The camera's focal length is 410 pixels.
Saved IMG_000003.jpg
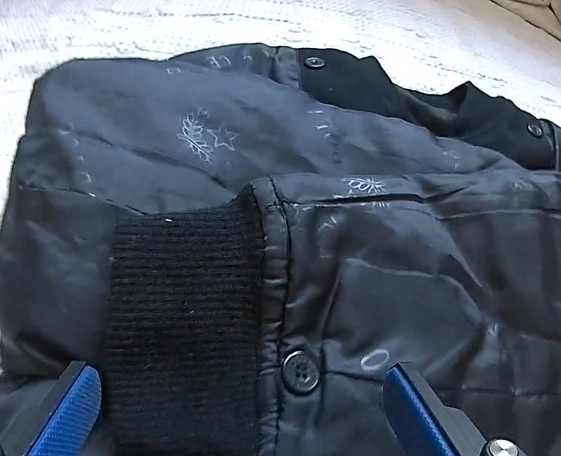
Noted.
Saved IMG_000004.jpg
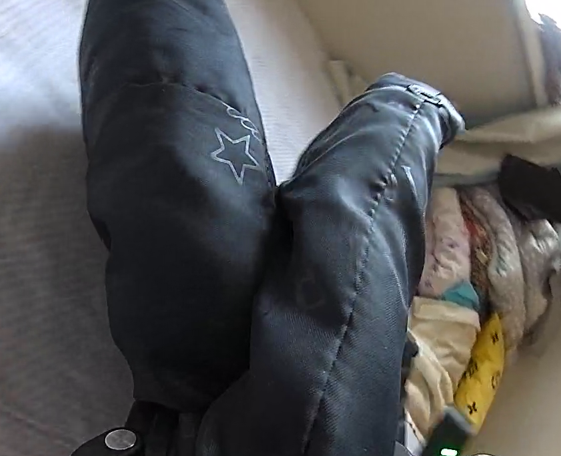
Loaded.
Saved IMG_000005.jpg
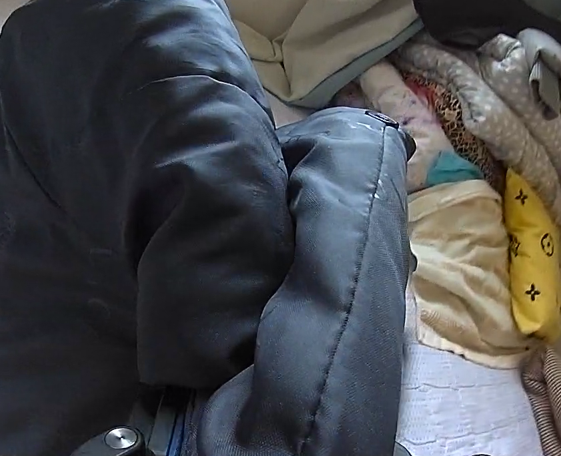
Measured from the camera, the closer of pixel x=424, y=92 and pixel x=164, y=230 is pixel x=164, y=230.
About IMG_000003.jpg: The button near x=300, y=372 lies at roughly 13 centimetres from the camera.
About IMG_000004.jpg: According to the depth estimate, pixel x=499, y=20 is 79 centimetres from the camera.
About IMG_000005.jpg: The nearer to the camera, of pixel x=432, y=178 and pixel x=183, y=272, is pixel x=183, y=272.
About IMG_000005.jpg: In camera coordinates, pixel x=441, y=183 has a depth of 68 centimetres.
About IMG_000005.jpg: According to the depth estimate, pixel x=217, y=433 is 7 centimetres from the camera.
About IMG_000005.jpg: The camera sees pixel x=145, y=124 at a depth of 10 centimetres.
